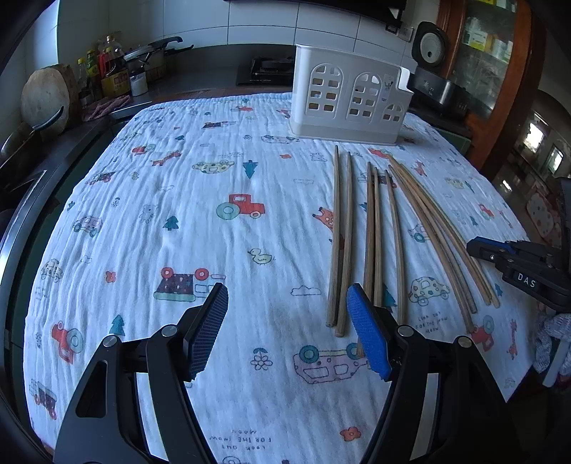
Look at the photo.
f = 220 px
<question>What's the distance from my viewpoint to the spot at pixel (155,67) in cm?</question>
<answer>61.8 centimetres</answer>
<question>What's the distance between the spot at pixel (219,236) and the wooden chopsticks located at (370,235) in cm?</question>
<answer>13.5 centimetres</answer>
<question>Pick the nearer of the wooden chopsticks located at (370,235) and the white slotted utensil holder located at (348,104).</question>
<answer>the wooden chopsticks</answer>
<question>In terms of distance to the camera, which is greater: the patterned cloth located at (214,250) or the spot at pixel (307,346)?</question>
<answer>the patterned cloth located at (214,250)</answer>
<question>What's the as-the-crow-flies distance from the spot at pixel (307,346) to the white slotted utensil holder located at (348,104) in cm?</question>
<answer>30.5 centimetres</answer>
